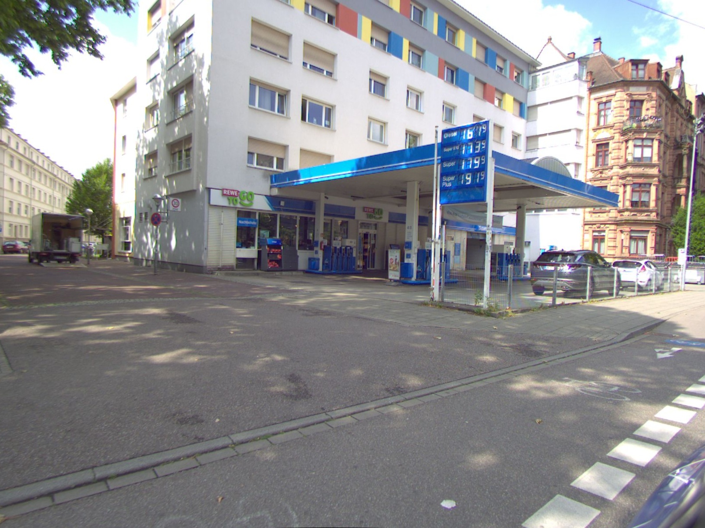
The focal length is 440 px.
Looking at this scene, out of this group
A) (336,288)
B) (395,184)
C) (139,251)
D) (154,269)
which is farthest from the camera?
(139,251)

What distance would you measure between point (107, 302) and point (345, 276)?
13437mm

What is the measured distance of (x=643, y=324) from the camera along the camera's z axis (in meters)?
10.2

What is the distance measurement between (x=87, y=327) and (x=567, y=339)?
837 centimetres

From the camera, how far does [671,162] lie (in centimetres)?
4092

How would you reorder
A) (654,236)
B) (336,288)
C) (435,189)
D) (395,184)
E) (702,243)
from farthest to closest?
(654,236) > (702,243) > (395,184) > (336,288) > (435,189)

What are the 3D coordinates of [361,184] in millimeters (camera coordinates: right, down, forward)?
(381, -3613, 20587)

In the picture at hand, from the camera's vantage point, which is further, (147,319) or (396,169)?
(396,169)

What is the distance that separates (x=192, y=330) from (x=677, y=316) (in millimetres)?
11895

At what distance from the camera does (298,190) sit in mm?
22549

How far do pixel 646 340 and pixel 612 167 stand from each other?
3405 cm

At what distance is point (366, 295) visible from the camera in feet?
42.9

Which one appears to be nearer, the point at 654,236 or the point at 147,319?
the point at 147,319

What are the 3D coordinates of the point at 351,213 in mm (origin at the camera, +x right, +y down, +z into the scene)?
(-94, -2908, 26166)

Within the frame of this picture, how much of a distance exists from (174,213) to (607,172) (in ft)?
114

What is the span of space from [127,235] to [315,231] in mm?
16466

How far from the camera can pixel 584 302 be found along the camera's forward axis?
12.9 meters

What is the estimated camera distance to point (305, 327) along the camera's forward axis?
25.2 ft

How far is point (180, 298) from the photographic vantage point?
429 inches

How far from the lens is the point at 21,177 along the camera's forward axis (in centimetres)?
6167

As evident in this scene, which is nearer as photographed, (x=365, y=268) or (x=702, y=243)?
(x=365, y=268)

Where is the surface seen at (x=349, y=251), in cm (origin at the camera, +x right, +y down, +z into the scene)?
(-23, -69, 2490)

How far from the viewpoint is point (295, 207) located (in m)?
23.3
